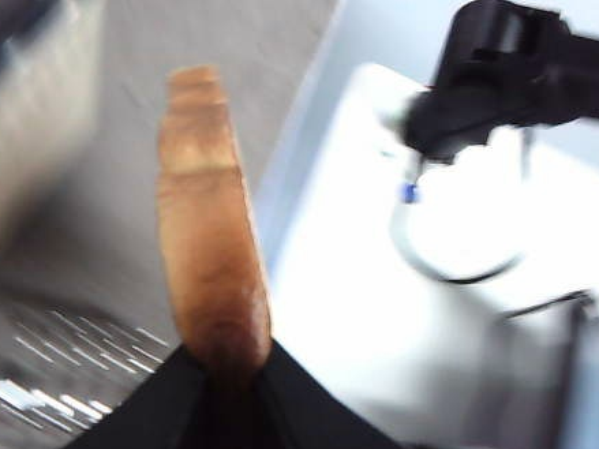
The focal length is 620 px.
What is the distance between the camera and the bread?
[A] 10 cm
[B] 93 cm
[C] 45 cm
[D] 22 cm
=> A
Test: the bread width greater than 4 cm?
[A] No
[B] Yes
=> A
